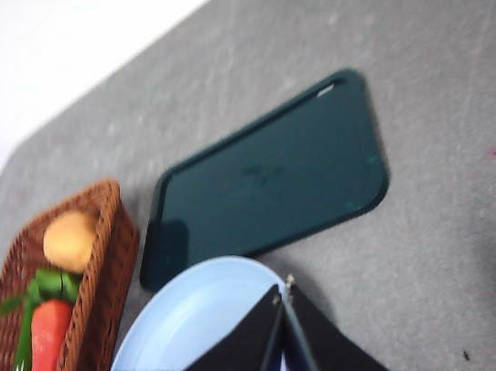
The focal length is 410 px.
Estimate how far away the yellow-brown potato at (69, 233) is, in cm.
43.8
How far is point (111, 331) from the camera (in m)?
0.403
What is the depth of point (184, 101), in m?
0.576
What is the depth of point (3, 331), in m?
0.462
